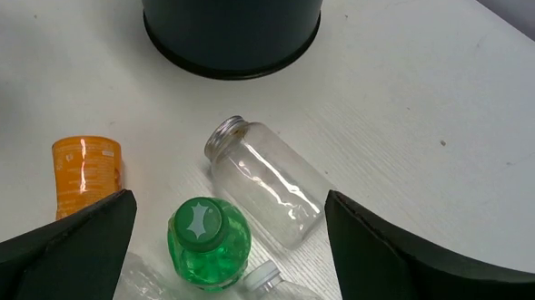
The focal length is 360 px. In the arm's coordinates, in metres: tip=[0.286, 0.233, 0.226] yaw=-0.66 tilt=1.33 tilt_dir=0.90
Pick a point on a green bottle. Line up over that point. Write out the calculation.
Green bottle: pixel (209, 246)
Where the gripper would land: (231, 240)
Gap right in the image: about -0.011 m
Gap up in the image: about -0.006 m
Image right, in the arm's axes = (cos(yaw), sin(yaw)) = (cos(-0.66), sin(-0.66)) = (0.790, -0.613)
Image up, in the arm's axes = (-sin(yaw), cos(yaw)) = (0.613, 0.790)
Move = gap right * image right + gap up * image up = -0.011 * (0.790, -0.613) + (-0.006) * (0.613, 0.790) = (-0.012, 0.002) m
Target = tip + move = (0.286, 0.233) + (-0.012, 0.002) = (0.274, 0.235) m
Length of the move = sqrt((-0.012)^2 + 0.002^2) = 0.012 m
Lined up already (within 0.02 m)? 0.012 < 0.02, so yes
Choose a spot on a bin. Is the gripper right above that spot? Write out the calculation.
Bin: pixel (226, 1)
Where the gripper would land: (231, 240)
Gap right in the image: about -0.009 m
Gap up in the image: about 0.226 m
Image right, in the arm's axes = (cos(yaw), sin(yaw)) = (cos(-0.66), sin(-0.66)) = (0.790, -0.613)
Image up, in the arm's axes = (-sin(yaw), cos(yaw)) = (0.613, 0.790)
Move = gap right * image right + gap up * image up = -0.009 * (0.790, -0.613) + 0.226 * (0.613, 0.790) = (0.131, 0.184) m
Target = tip + move = (0.286, 0.233) + (0.131, 0.184) = (0.417, 0.417) m
Length of the move = sqrt(0.131^2 + 0.184^2) = 0.226 m
Lined up (within 0.02 m)? 0.226 >= 0.02, so no
